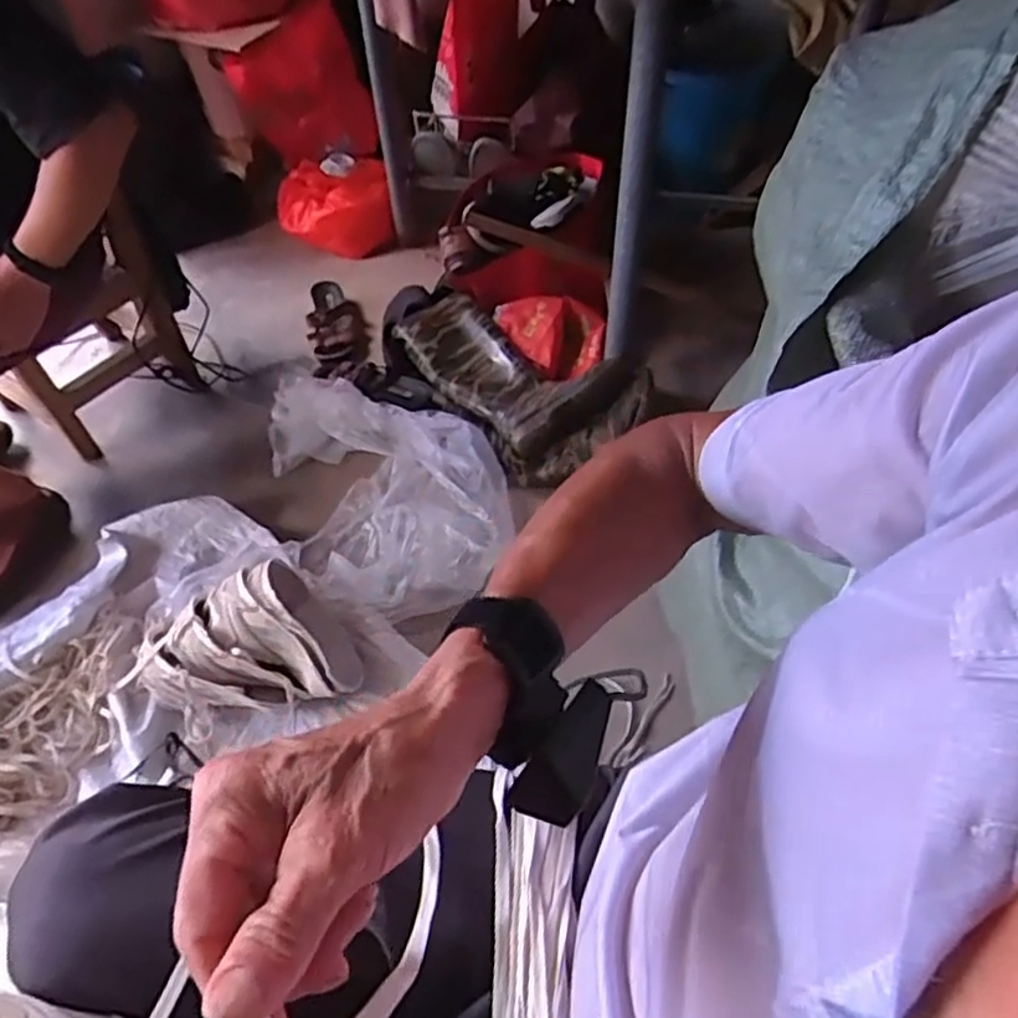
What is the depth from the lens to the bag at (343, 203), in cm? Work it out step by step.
Opposite edges: (277, 209), (391, 209)
Physical size across the line of sight ≈ 25.6 cm
Size in the image = 391 - 277 = 114 px
Focal length ≈ 770 px
Depth = focal length · physical size / size in the image = 770 · 25.6 / 114 = 172.9 cm
